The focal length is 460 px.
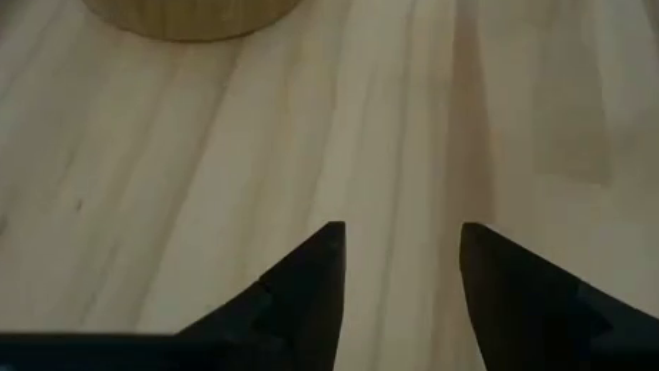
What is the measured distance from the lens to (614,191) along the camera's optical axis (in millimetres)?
232

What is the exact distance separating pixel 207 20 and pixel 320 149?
0.089m

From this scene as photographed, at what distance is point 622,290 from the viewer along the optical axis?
8.26 inches

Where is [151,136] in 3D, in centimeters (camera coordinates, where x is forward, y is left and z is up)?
(22.5, 8.4, 2.4)

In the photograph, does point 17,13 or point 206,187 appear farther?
point 17,13

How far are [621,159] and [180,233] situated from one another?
0.230 meters

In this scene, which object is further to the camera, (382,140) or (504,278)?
(382,140)

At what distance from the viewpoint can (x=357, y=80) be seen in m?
0.250

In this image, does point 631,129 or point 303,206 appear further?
point 631,129

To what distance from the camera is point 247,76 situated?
0.244 m

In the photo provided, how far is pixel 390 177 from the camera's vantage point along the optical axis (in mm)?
226

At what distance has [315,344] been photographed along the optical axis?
73mm

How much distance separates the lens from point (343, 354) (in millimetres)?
190

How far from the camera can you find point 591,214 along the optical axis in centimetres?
22.6

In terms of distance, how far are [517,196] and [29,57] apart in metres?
0.254

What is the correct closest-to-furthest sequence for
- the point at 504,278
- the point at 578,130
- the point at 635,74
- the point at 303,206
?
1. the point at 504,278
2. the point at 303,206
3. the point at 578,130
4. the point at 635,74

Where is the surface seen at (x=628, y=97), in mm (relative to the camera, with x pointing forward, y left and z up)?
(261, -179, 52)

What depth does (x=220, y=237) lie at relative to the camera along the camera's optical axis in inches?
8.15

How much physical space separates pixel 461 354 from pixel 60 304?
0.163 meters

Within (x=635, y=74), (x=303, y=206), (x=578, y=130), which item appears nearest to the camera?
(x=303, y=206)

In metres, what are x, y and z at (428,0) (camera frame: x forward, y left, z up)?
(0.280, -0.062, 0.116)

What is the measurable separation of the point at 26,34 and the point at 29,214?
0.332 ft

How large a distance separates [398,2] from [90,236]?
0.210 metres
